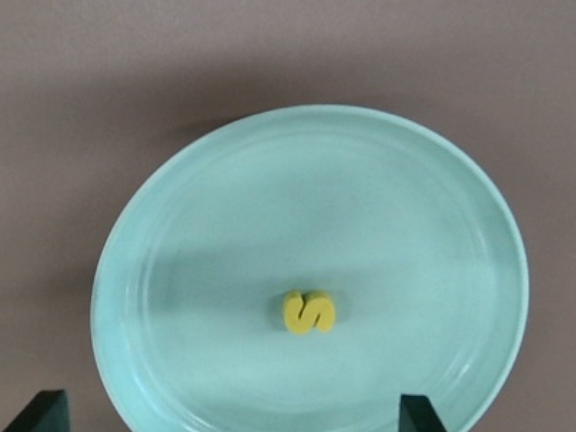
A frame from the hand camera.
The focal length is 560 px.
Along the camera's viewing axis, the green plate at (174, 274) is 0.261 metres out.
The gripper is lined up with the green plate at (174, 274) once it moves 0.036 metres left and 0.015 metres up.
